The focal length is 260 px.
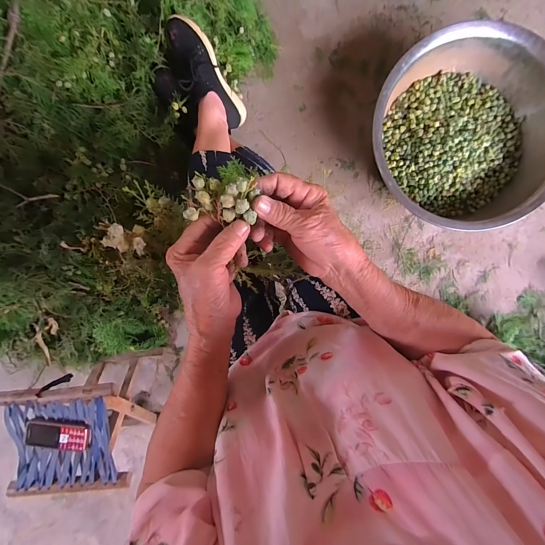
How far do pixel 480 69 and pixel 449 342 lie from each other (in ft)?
2.53

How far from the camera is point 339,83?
0.72 m

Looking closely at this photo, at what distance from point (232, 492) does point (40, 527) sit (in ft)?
3.40

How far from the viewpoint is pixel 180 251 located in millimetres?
246

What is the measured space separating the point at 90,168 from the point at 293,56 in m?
0.61

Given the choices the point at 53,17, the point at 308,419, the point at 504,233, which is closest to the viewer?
the point at 308,419

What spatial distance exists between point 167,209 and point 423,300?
0.29 m

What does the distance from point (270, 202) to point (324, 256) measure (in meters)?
0.07

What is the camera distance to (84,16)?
57.4 cm

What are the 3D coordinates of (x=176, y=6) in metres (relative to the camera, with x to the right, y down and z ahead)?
(-0.217, -0.599, 0.591)

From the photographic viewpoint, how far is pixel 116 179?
573mm

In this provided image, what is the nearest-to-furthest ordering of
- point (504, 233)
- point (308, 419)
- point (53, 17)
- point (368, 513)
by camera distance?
point (368, 513) < point (308, 419) < point (53, 17) < point (504, 233)

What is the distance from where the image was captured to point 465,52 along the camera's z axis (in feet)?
2.05

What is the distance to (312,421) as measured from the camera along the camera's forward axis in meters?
0.25

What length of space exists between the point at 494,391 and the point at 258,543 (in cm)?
20.8

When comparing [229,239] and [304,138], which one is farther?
[304,138]

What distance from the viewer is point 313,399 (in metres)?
0.27

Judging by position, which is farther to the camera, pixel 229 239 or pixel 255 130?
pixel 255 130

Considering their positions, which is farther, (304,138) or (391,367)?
(304,138)

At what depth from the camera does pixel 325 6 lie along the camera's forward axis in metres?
0.71

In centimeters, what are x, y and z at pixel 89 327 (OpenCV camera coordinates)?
(-49.4, 14.8, 71.1)

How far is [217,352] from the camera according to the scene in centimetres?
26.9

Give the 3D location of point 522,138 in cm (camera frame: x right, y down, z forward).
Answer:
(63.8, -34.0, 66.9)
